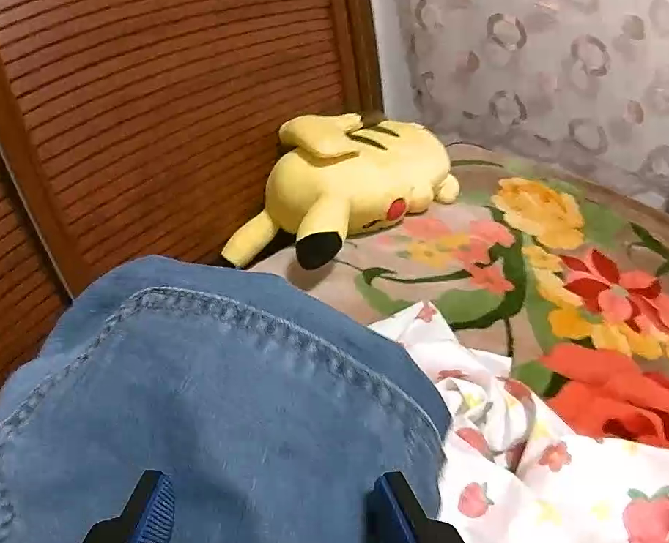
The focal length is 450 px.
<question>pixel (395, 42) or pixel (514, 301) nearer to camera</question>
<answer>Pixel (514, 301).</answer>
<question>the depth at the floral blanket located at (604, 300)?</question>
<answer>675 millimetres.</answer>
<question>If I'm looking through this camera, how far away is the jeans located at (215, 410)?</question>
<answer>113 millimetres.</answer>
